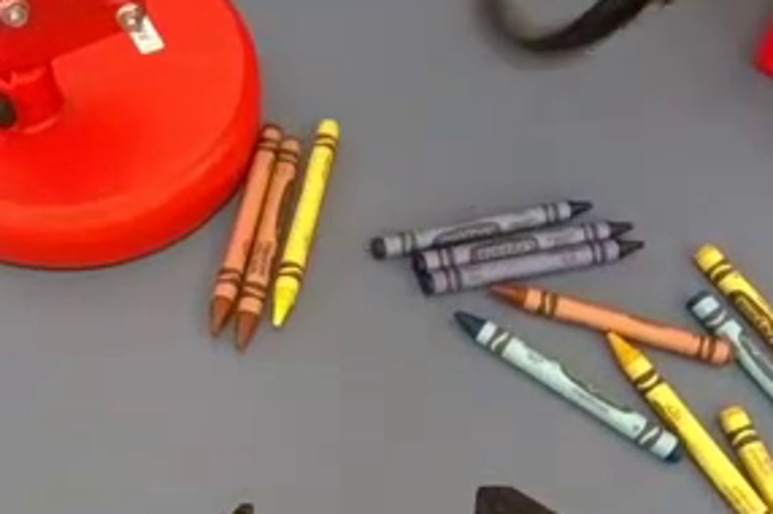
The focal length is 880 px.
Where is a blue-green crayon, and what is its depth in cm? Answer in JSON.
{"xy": [490, 336], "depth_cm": 31.2}
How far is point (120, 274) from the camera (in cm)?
31.2
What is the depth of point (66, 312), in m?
0.30
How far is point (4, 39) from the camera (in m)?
0.27
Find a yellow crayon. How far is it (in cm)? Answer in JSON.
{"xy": [725, 477], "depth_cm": 29.8}
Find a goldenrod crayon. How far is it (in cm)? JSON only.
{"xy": [720, 271], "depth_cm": 33.4}
